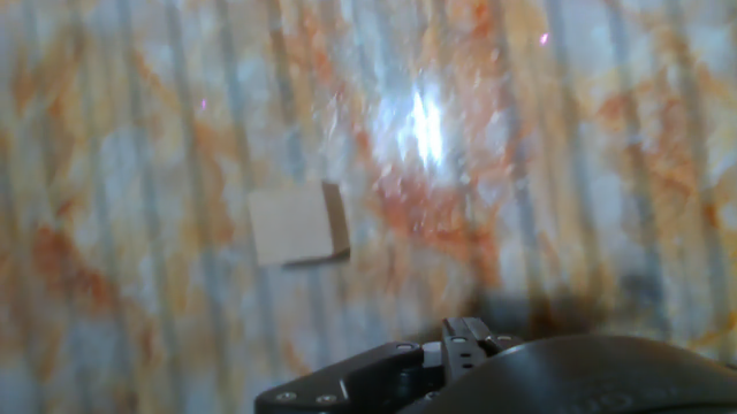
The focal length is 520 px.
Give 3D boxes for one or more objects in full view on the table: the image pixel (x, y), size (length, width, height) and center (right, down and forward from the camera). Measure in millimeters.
- beige square block: [305, 222], [64, 55, 63], [-50, 12, 411] mm

